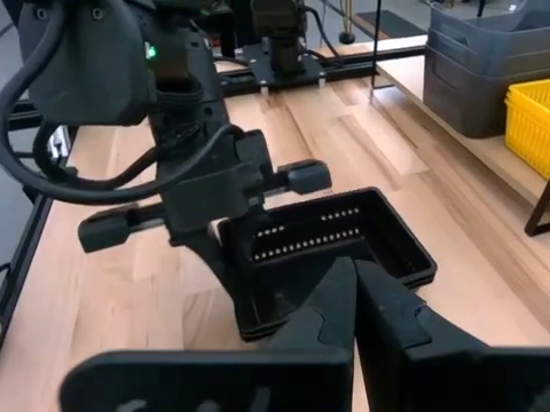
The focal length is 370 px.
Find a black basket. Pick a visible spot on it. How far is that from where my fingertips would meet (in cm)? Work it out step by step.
Where the fingertips would meet: at (357, 271), depth ≈ 10.9 cm
Black basket: at (316, 230), depth ≈ 38.6 cm
Forward = object depth − fingertip depth = 38.6 − 10.9 = 27.7 cm
Right of the fingertips ≈ -1.5 cm
Down from the fingertips ≈ 0.4 cm
Straight-line distance = √(forward² + right² + down²) = √(27.7² + (-1.5)² + 0.4²) = 27.7 cm
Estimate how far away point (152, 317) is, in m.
0.331
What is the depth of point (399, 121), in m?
0.584
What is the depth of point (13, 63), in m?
2.868
